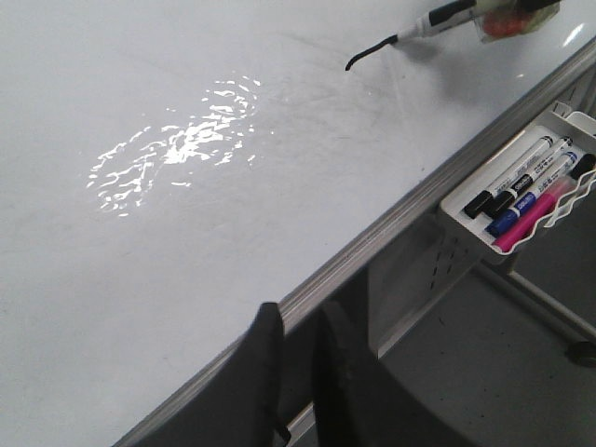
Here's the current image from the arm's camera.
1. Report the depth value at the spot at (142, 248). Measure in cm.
approximately 24.4 cm
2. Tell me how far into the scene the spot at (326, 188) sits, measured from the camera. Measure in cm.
approximately 29.2 cm
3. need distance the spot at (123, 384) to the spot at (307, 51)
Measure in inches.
approximately 8.4 in
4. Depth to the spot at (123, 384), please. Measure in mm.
approximately 244 mm
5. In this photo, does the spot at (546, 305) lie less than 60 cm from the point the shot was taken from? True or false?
false
